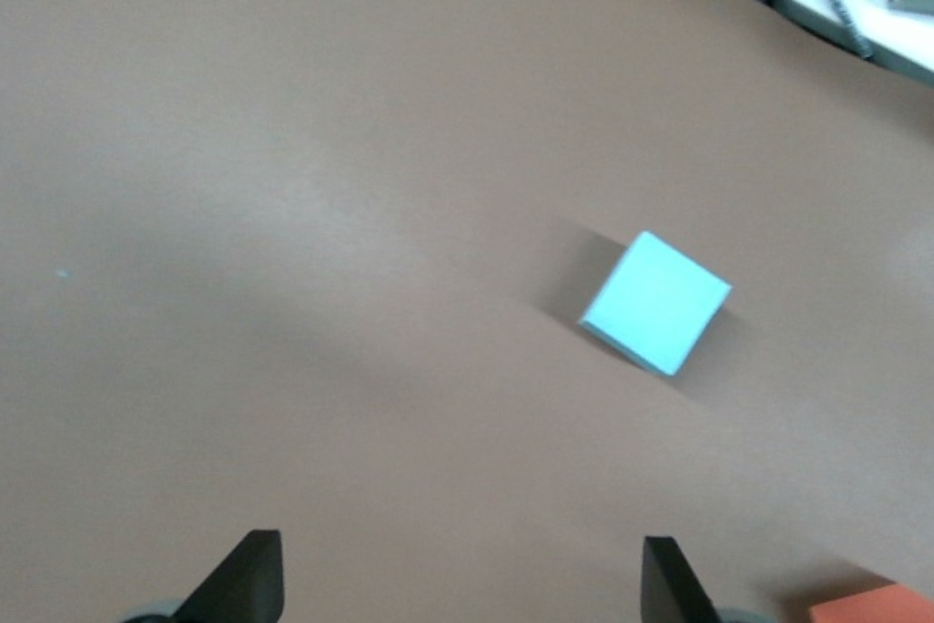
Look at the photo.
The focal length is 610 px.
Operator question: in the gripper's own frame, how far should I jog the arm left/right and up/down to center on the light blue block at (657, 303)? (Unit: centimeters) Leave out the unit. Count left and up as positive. (-9.8, 6.4)
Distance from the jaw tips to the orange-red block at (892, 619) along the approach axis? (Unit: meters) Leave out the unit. 0.179
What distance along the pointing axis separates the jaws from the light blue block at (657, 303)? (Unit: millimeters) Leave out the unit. 188
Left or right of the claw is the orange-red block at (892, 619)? right
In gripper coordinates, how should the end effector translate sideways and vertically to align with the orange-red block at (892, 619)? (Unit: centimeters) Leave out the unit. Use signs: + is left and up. (-23.7, -12.0)
